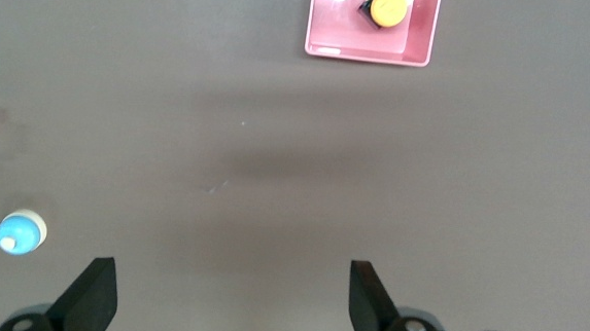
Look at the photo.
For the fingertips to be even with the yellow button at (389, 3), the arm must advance 28.7cm.
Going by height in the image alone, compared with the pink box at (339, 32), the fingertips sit lower.
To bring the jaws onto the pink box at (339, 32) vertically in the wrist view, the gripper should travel 14.0cm up.
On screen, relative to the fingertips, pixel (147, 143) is higher.
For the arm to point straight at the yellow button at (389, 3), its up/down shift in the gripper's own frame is 16.1cm up.
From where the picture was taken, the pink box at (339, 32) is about 51.8cm away.
